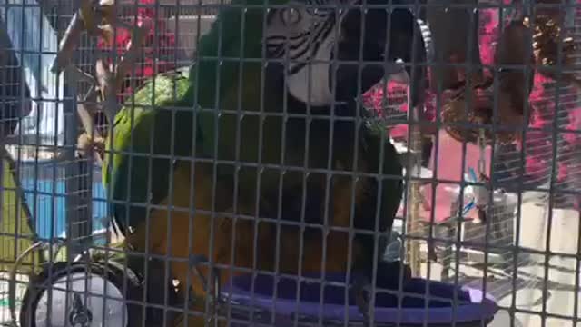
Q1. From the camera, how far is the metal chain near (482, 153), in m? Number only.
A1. 1.370

